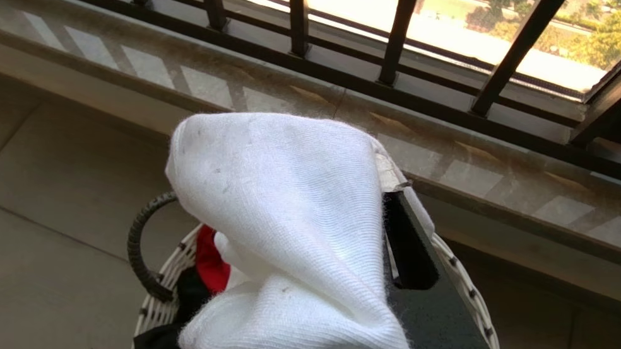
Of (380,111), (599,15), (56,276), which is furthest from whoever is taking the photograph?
(56,276)

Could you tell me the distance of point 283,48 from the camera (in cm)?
54.3

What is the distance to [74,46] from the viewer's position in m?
0.613

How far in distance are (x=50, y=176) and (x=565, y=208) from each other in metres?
0.897

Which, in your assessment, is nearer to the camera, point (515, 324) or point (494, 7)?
point (494, 7)

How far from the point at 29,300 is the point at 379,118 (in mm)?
690

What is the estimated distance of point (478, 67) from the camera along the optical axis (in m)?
0.510

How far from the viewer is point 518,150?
0.528m

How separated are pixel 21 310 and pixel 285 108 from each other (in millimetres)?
603

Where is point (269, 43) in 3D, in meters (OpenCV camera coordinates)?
(-0.055, -0.174, 0.547)

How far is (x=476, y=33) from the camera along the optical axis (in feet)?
1.539

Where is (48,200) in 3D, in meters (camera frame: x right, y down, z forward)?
(-0.512, 0.051, 0.804)

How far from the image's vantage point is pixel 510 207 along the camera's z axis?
19.82 inches

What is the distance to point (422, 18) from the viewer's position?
0.474m

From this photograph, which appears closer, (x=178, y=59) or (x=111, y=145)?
(x=178, y=59)

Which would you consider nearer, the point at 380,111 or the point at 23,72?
the point at 380,111

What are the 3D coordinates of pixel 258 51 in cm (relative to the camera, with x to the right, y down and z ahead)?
(-7.0, -16.5, 55.2)

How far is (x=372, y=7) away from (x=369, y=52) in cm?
5.7

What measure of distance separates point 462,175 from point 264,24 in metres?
0.328

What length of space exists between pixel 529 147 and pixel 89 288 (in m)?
0.749

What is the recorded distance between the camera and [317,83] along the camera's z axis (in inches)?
22.76

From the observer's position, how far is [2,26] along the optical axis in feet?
2.070

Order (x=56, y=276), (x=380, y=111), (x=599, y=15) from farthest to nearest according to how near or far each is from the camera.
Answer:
(x=56, y=276), (x=380, y=111), (x=599, y=15)
